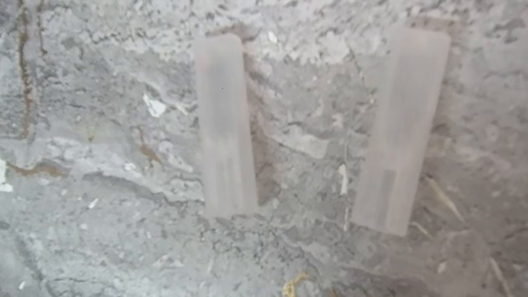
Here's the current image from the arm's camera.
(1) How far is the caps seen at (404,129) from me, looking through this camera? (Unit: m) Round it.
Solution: 0.09 metres.
